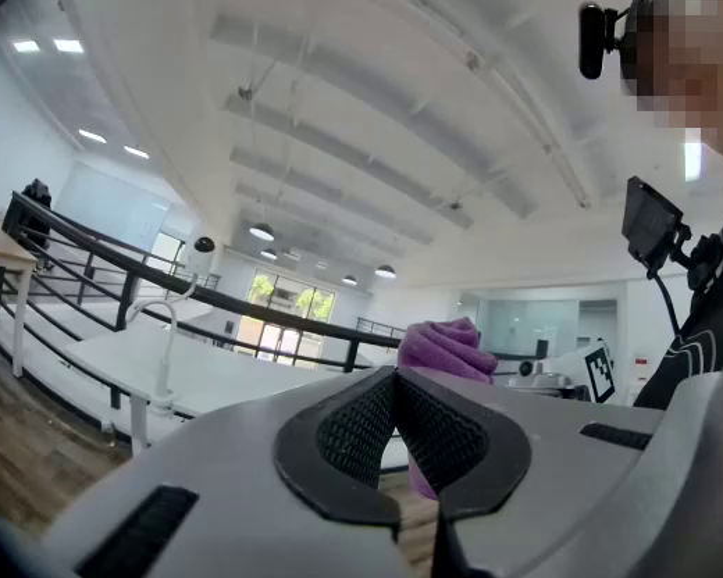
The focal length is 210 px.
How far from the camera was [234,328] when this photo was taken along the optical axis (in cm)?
746.0

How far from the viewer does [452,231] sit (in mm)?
5035

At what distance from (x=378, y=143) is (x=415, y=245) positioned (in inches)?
142.13

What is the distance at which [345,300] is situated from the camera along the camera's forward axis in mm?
7595

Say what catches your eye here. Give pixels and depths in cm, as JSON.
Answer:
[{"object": "cloth", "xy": [441, 346], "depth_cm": 16.4}]

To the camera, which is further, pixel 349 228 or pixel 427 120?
pixel 349 228

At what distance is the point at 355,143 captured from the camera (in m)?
3.222

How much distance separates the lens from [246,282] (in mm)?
7122

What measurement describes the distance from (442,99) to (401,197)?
2536 millimetres

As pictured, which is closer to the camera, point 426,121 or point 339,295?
point 426,121

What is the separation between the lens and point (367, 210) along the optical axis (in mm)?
5180

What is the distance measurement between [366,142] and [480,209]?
2.677m

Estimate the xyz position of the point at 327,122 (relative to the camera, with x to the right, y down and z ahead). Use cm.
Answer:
(-64.8, -272.0, 288.1)

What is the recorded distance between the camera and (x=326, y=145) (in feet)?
10.893

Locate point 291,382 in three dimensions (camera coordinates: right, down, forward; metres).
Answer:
(-0.316, 0.419, 0.907)

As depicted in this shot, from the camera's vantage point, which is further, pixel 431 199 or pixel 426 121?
pixel 431 199

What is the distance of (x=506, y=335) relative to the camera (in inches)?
189.72

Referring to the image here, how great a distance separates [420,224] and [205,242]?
5.348 metres
